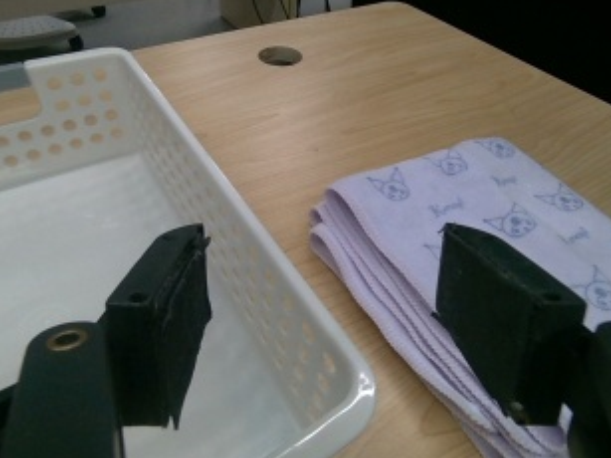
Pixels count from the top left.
the basket wall at (255,281) vs the point at (180,48) closest: basket wall at (255,281)
more distant: the point at (550,112) or the point at (582,275): point at (550,112)
real distance the basket wall at (255,281) to the point at (582,275) (mm): 188
Euclidean distance the point at (180,48) to the point at (550,112) (mm): 393
camera proximity the point at (405,182) vs the point at (540,295): point at (540,295)
